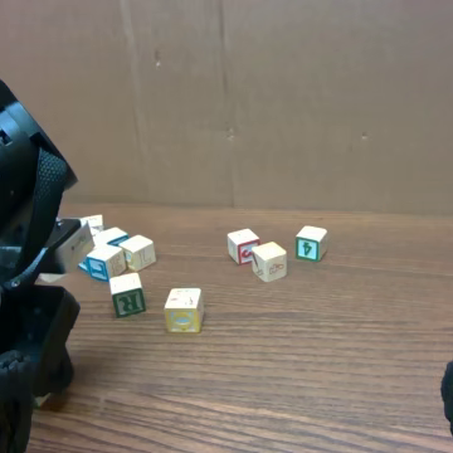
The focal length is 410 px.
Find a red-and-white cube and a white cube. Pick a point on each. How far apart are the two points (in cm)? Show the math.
Red-and-white cube: at (242, 239), depth ≈ 48.2 cm
White cube: at (105, 258), depth ≈ 45.8 cm
Difference in the image plane ≈ 15.5 cm
Depth difference = 48.2 − 45.8 = 2.4 cm
Distance = √(difference in the image plane² + depth difference²) = √(15.5² + 2.4²) = 15.7 cm
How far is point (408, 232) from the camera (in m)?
0.544
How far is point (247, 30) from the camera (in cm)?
53.8
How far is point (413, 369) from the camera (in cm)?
32.9
